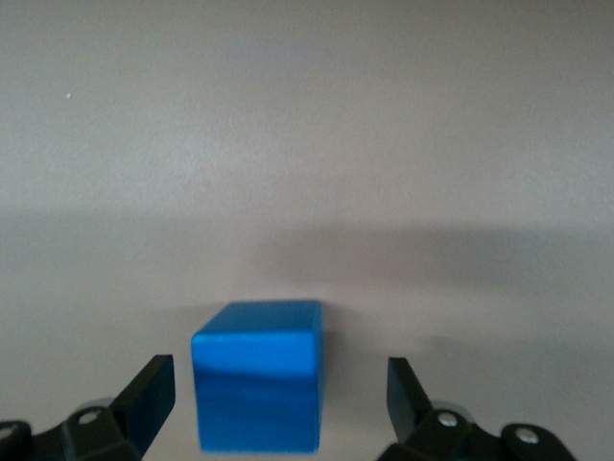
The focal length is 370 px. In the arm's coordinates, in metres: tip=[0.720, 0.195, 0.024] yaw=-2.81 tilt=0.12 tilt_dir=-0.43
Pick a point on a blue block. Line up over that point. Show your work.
Blue block: pixel (257, 376)
Spot straight below the gripper: (284, 367)
Error right in the image ~ -0.008 m
Error up in the image ~ 0.006 m, after correcting for the viewing angle (in raw pixels, the point is below the landing spot)
Image right, in the arm's axes = (cos(yaw), sin(yaw)) = (cos(-2.81), sin(-2.81)) = (-0.946, -0.326)
Image up, in the arm's axes = (-sin(yaw), cos(yaw)) = (0.326, -0.946)
Move = error right * image right + error up * image up = -0.008 * (-0.946, -0.326) + 0.006 * (0.326, -0.946) = (0.010, -0.003) m
Target = tip + move = (0.720, 0.195) + (0.010, -0.003) = (0.730, 0.192) m
Distance to move = sqrt(0.010**2 + (-0.003)**2) = 0.010 m
Lined up to begin with (within 0.02 m)? 0.010 < 0.02, so yes
